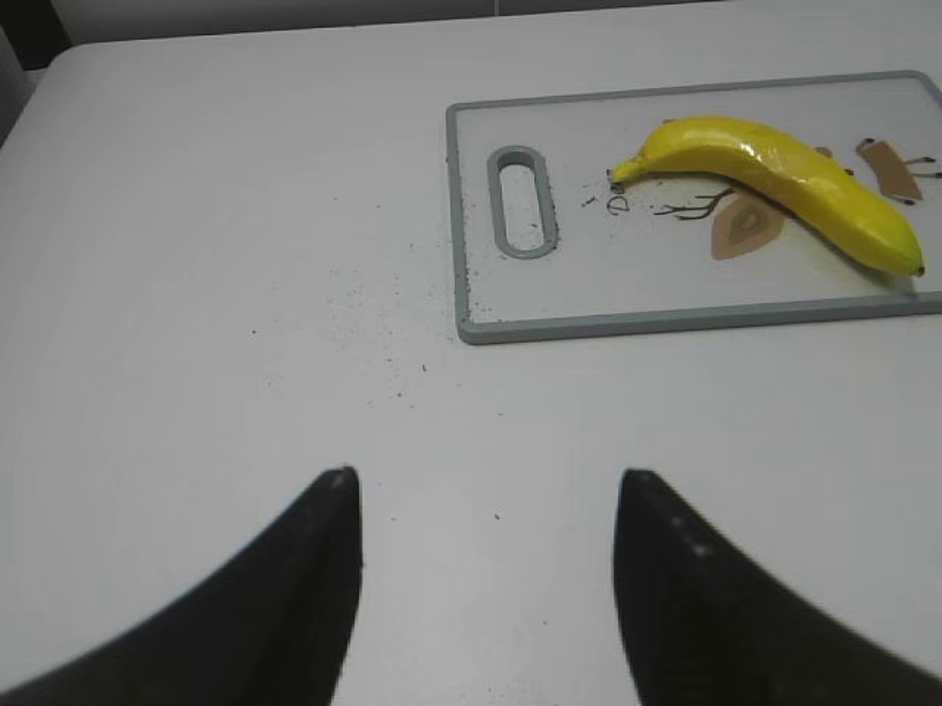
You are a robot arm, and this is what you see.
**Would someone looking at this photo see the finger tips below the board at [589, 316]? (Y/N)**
Y

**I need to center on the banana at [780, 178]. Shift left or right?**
right

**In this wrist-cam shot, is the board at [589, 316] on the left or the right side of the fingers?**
right

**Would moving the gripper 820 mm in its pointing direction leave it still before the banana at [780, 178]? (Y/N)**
N

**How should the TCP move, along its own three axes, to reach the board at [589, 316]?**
right by 63 mm / down by 65 mm / forward by 294 mm

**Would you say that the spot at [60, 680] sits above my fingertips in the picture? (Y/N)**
N

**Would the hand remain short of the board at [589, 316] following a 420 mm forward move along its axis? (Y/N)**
N

